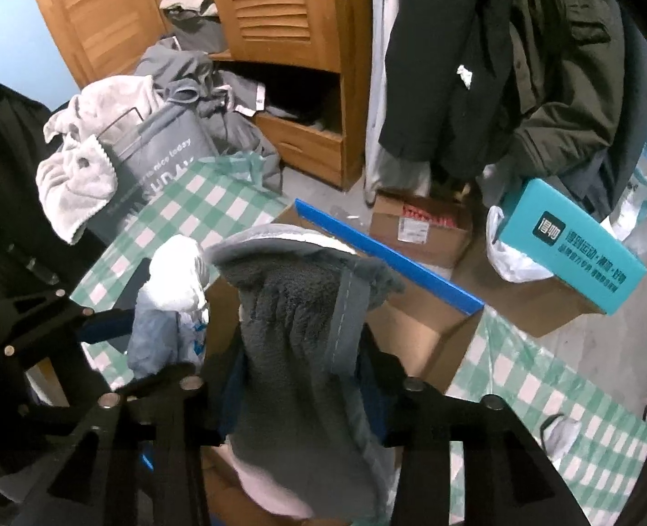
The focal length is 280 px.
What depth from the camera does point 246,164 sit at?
56.1 cm

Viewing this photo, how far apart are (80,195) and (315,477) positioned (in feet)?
1.75

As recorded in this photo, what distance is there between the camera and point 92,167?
33.6 centimetres

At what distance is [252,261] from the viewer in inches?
3.63

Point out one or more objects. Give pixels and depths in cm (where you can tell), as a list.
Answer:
- grey fleece sock (300, 358): 9.3 cm
- teal box (573, 248)

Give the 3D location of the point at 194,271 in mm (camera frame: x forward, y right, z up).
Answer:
(153, -75, -5)

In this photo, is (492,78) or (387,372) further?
(492,78)

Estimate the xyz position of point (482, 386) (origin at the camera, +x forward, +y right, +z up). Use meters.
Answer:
(0.280, 0.197, -0.149)

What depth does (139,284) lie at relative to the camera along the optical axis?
1.269 ft

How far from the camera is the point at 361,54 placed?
542 mm

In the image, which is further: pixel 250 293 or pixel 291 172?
pixel 291 172

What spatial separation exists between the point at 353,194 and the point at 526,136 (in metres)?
0.64

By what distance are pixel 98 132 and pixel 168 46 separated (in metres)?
0.41

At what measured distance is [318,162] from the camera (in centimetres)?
84.9

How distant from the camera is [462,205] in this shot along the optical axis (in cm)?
69.9

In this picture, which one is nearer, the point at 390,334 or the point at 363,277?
the point at 363,277

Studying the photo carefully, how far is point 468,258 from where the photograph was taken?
63.1 cm

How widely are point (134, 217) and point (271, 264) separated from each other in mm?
496
